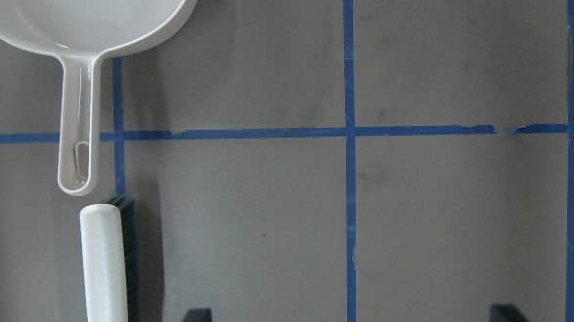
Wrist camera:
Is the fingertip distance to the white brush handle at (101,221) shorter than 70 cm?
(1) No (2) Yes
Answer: 2
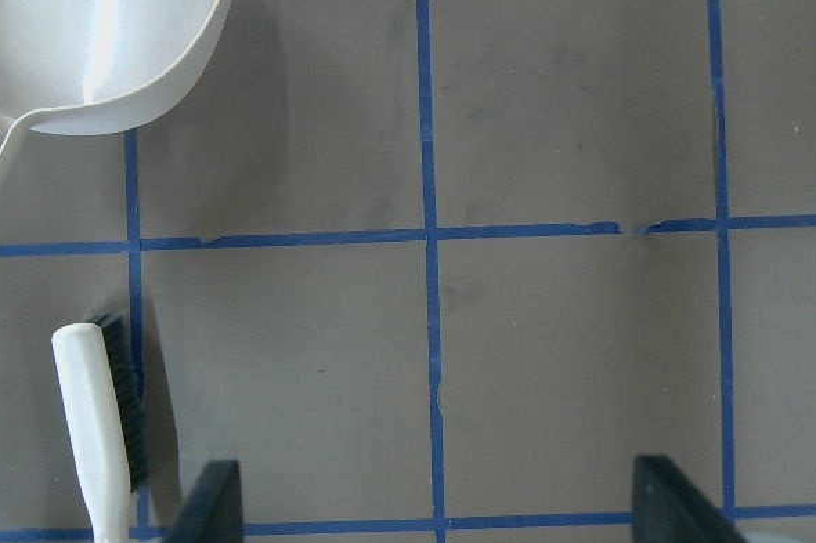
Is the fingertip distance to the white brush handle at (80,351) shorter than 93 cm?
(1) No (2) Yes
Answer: 2
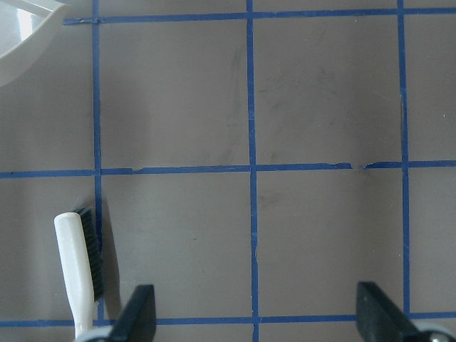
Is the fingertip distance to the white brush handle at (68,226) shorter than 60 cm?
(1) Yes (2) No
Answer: 1
